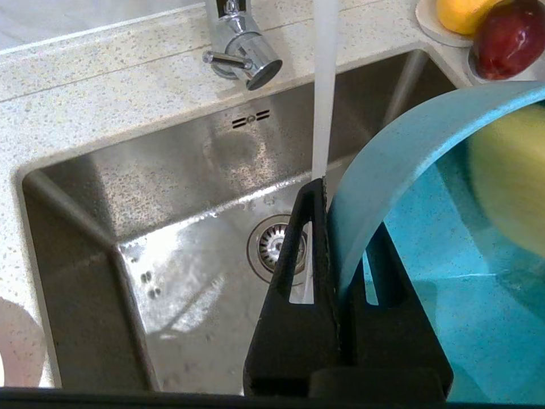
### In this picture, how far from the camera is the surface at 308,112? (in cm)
47.8

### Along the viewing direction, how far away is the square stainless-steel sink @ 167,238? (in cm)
56.3

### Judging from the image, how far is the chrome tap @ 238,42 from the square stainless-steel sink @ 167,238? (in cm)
30.3

